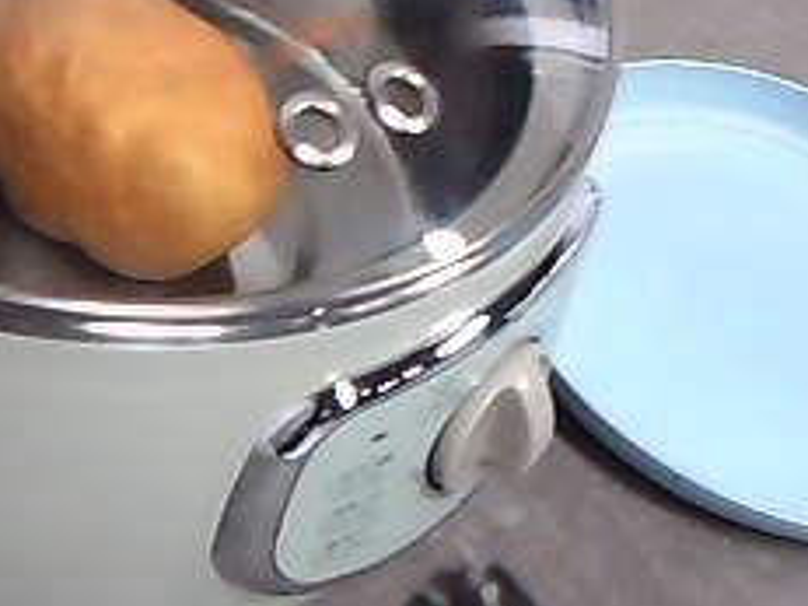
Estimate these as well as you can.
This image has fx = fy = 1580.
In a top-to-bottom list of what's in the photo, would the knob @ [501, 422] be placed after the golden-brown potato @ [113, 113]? Yes.
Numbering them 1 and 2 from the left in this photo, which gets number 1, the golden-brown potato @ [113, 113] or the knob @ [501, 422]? The golden-brown potato.
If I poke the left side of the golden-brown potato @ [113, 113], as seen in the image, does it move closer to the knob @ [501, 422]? Yes.
